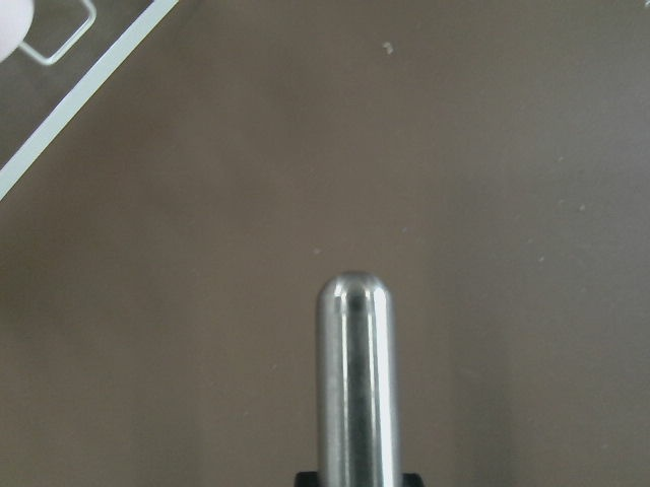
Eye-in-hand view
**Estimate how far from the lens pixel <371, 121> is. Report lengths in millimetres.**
About 281 millimetres

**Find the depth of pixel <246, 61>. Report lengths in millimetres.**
About 287 millimetres

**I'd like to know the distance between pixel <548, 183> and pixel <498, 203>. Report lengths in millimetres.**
About 33 millimetres

